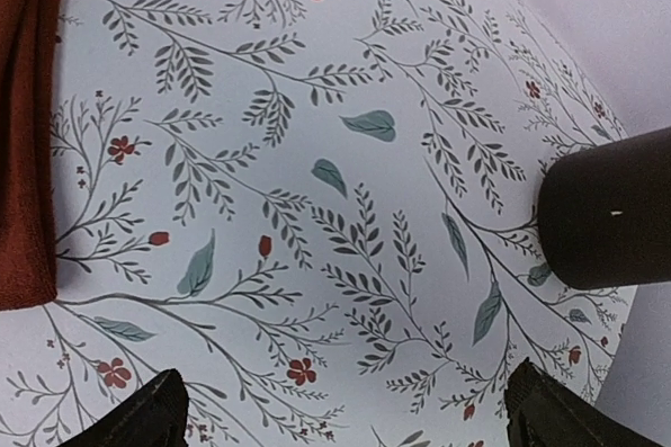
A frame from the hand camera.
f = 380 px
<question>Which image direction, left or right, takes a centred tool away from the matte black tapered tube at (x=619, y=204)?</question>
<answer>Left</answer>
<question>From the wrist camera's view, if the gripper slides right, is it moving away from or toward the matte black tapered tube?</question>
<answer>Toward</answer>
